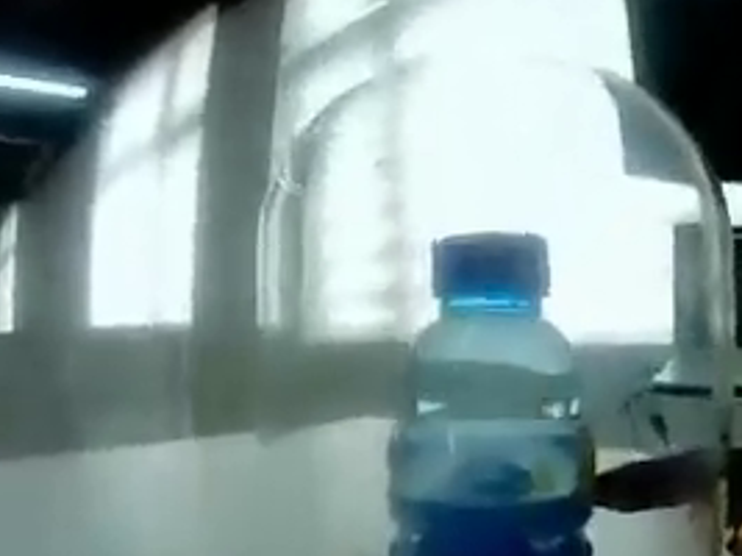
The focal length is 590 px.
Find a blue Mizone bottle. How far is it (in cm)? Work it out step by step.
Location: (496, 460)
Opposite edges: (396, 518), (587, 518)
Apparent span = 587 - 396 = 191 px
Physical span ≈ 6.0 cm
Distance = focal length · physical span / apparent span = 590 · 6.0 / 191 = 18.5 cm
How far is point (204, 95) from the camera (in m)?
2.728
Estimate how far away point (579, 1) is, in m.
1.467
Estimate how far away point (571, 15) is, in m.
1.490
